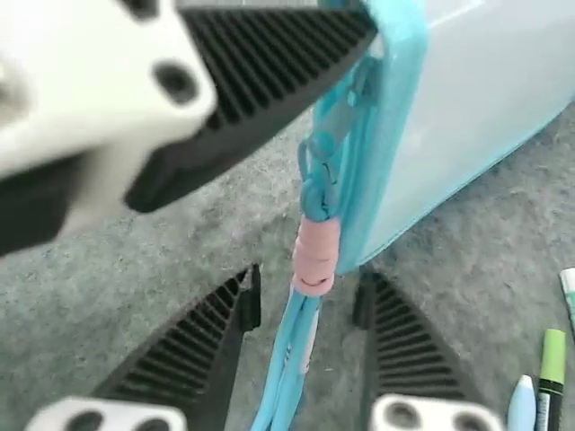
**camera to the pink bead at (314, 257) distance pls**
14.1 cm.

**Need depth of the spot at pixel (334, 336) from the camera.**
19.4 cm.

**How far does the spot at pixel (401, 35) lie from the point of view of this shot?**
10.2 cm.

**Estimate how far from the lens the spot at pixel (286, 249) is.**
20.5 cm.

